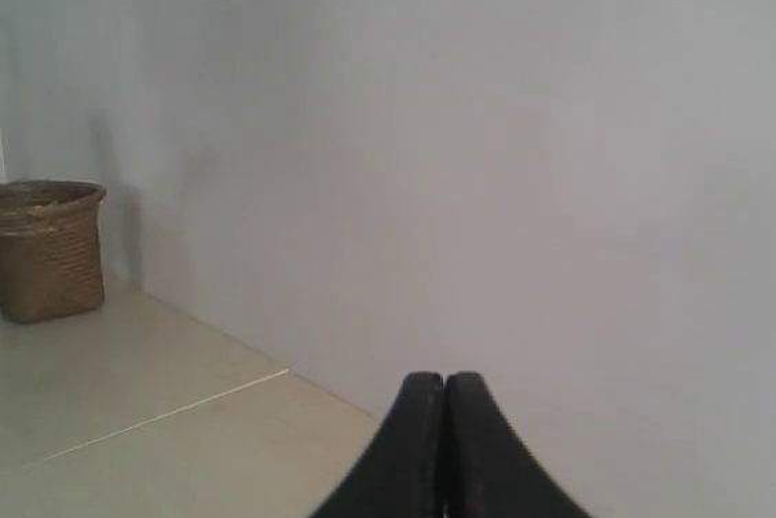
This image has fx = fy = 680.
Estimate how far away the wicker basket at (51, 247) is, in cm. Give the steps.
Real size ≈ 22.7 cm
Opposite edges: (52, 181), (52, 318)
Size in pixels = 318 − 181 = 137 px
Distance from the camera = focal length × real size ÷ size in pixels = 680 × 22.7 ÷ 137 = 112.7 cm
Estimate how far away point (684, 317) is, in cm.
53.3
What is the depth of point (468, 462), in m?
0.087
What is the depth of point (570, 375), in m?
0.623
